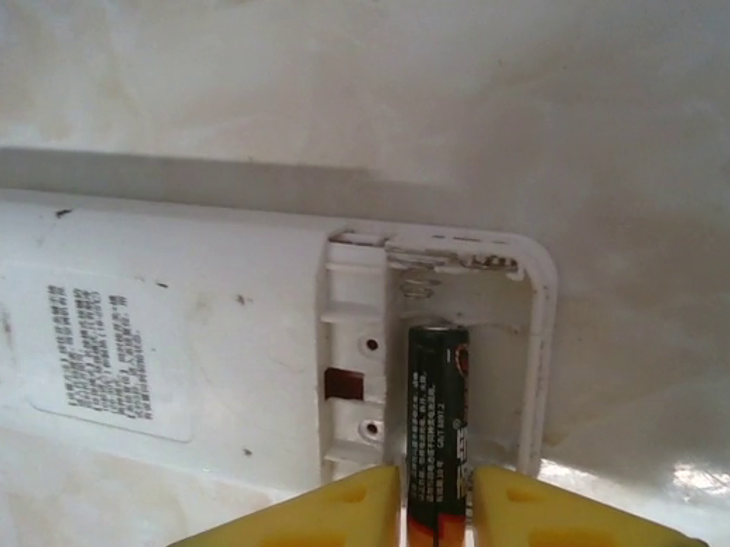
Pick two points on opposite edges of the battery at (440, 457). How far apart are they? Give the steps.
Actual span ≈ 1.0 cm
Opposite edges: (407, 457), (466, 457)
Span in the image = 466 − 407 = 59 px
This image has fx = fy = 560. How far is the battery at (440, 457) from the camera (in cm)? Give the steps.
Depth = focal length × actual span ÷ span in the image = 560 × 1.0 ÷ 59 = 9.5 cm
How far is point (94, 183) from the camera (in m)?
0.119
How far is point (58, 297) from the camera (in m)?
0.107
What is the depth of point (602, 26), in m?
0.083
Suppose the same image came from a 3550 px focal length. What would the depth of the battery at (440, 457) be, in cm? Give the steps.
Depth = focal length × actual span ÷ span in the image = 3550 × 1.0 ÷ 59 = 60.2 cm
